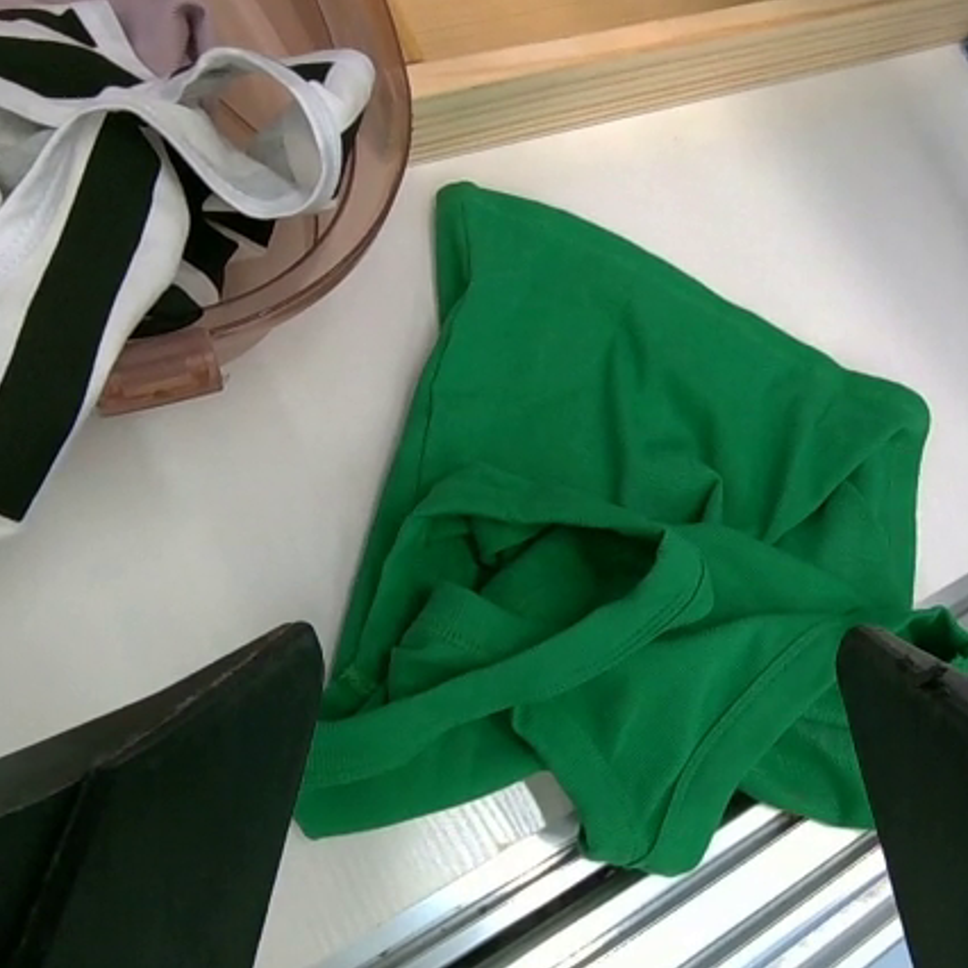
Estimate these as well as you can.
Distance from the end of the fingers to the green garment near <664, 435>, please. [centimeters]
29.1 centimetres

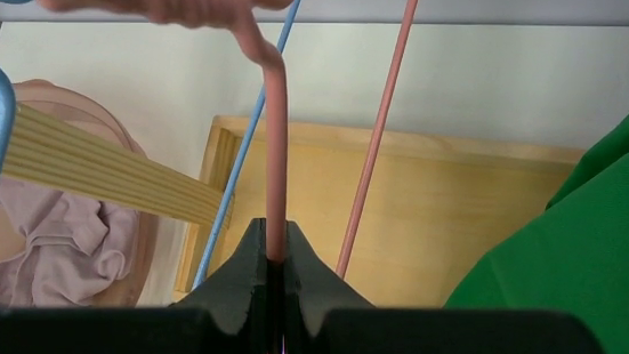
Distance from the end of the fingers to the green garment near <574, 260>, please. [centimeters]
21.1 centimetres

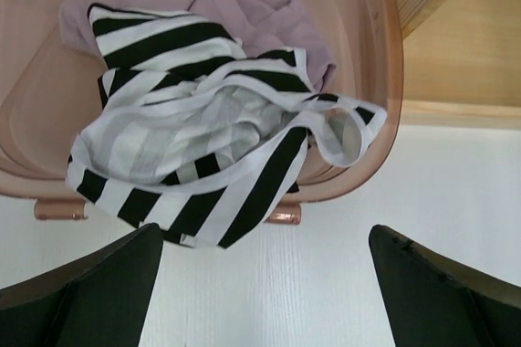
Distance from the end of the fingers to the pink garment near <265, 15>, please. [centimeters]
33.8 centimetres

